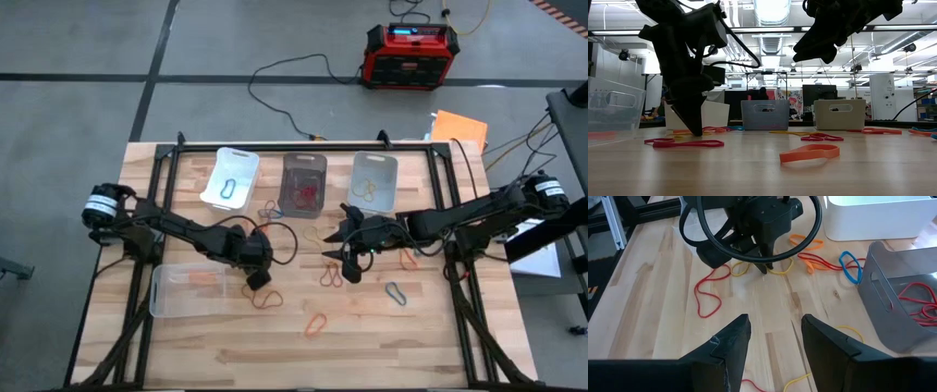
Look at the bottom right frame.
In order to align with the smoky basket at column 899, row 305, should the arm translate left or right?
right
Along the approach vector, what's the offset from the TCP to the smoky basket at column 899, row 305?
0.076 meters
